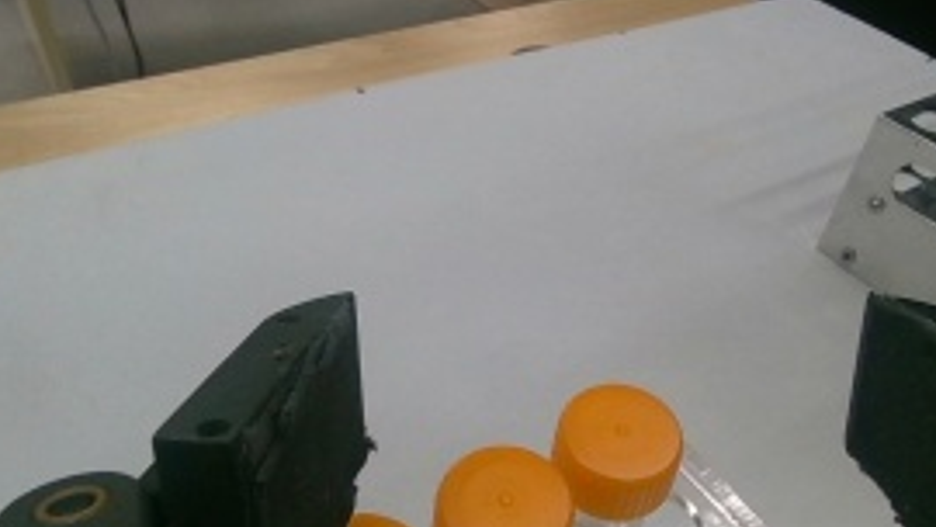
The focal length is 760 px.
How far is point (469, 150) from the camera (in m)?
0.400
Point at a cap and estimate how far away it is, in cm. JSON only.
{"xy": [500, 507], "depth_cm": 10.9}
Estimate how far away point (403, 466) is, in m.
0.257
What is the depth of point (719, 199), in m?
0.390
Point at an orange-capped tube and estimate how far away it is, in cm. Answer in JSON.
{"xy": [618, 435], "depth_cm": 12.2}
